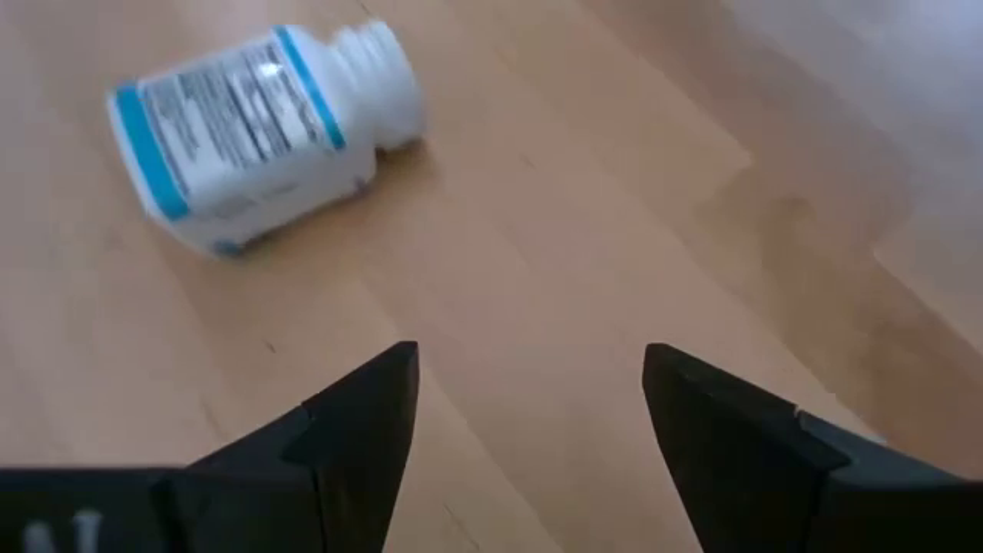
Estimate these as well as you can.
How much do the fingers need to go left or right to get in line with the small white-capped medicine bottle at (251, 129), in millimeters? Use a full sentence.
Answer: Measured left/right from the fingertips, the small white-capped medicine bottle at (251, 129) sits 75mm left.
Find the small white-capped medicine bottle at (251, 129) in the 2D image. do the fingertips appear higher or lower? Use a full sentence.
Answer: The fingertips are lower in the 2D image.
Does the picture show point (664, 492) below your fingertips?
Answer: Yes.
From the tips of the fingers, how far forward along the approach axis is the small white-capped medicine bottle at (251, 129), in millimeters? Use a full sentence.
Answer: The gripper's remaining advance to be level with the small white-capped medicine bottle at (251, 129) is 47mm.
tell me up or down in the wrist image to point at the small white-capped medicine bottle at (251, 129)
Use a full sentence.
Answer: In my own camera frame, to point at the small white-capped medicine bottle at (251, 129) I have to go up.
